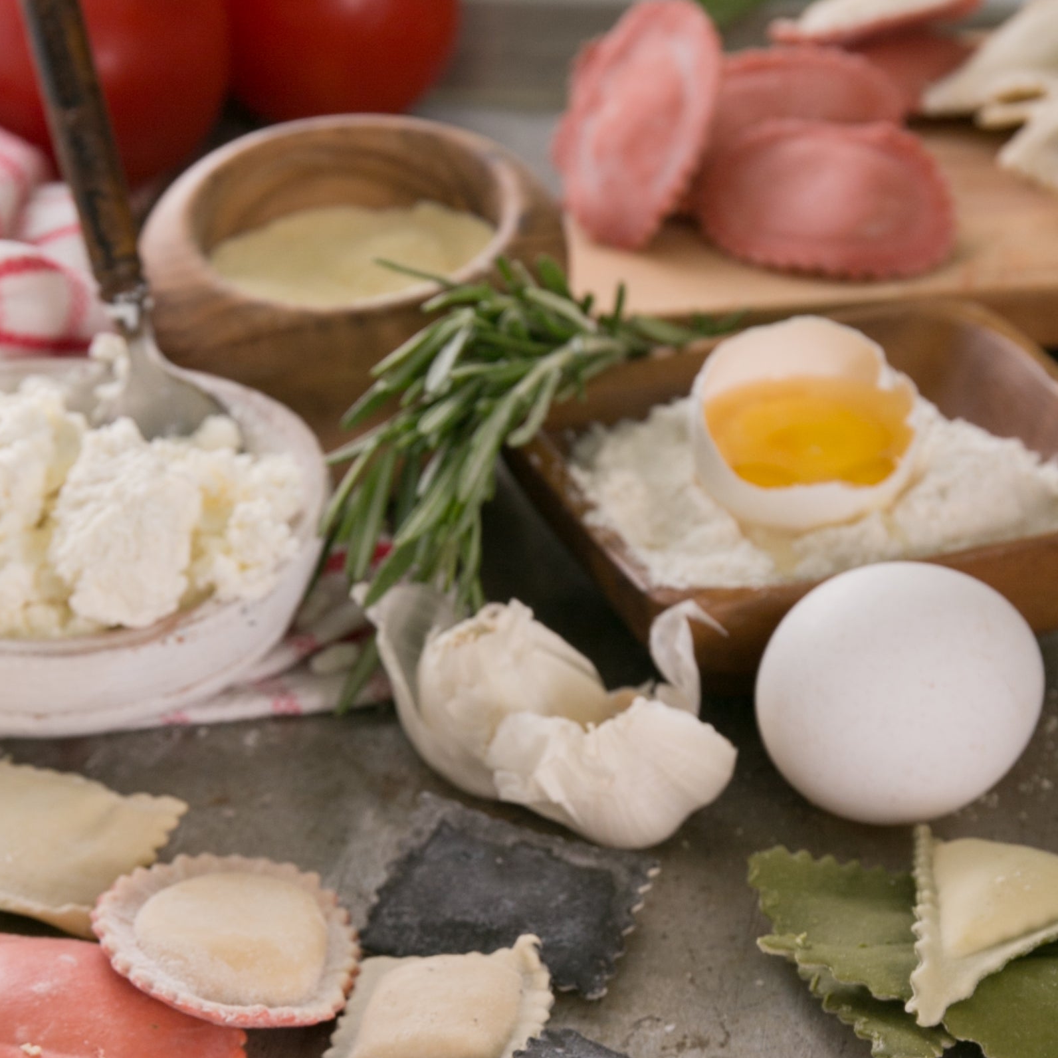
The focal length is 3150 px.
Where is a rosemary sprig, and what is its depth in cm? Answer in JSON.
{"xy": [470, 421], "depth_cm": 69.5}
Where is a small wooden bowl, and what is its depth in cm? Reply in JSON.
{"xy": [317, 181], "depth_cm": 76.4}
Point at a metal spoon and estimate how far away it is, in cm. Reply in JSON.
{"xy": [100, 184], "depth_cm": 69.9}
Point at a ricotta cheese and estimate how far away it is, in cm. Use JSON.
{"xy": [39, 513], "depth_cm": 66.8}
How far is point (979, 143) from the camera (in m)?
0.825
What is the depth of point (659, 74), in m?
0.788
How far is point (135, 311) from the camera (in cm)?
70.5
